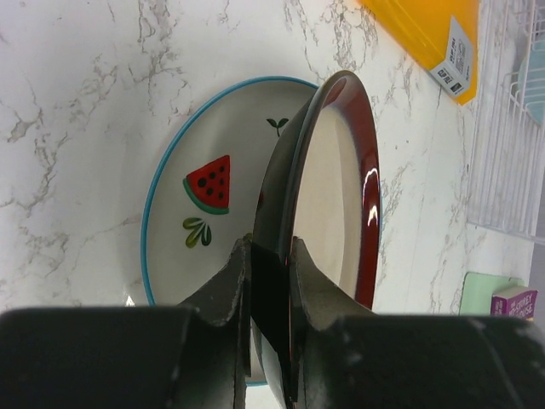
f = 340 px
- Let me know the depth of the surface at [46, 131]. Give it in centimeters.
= 15.3
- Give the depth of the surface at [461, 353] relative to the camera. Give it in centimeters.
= 3.1
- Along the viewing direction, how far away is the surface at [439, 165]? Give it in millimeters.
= 404
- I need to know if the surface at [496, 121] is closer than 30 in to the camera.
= yes
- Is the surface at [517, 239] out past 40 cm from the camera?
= yes
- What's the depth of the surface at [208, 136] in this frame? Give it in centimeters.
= 19.9
